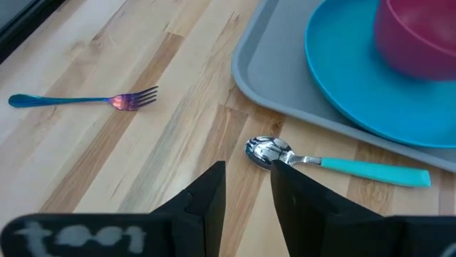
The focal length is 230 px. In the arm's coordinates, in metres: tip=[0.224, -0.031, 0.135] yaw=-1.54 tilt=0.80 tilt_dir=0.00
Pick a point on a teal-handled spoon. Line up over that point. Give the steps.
Teal-handled spoon: pixel (271, 151)
Going straight down, the gripper lands at: (235, 211)
Gap right in the image ≈ 0.038 m
Gap up in the image ≈ 0.061 m
Image right, in the arm's axes = (cos(yaw), sin(yaw)) = (cos(-1.54), sin(-1.54)) = (0.031, -1.000)
Image up, in the arm's axes = (-sin(yaw), cos(yaw)) = (1.000, 0.031)
Move = gap right × image right + gap up × image up = 0.038 × (0.031, -1.000) + 0.061 × (1.000, 0.031) = (0.062, -0.036) m
Goal = tip + move = (0.224, -0.031) + (0.062, -0.036) = (0.286, -0.067) m
Distance to move = √(0.062² + (-0.036)²) = 0.072 m
Already lined up (within 0.02 m)? 0.072 ≥ 0.02, so no
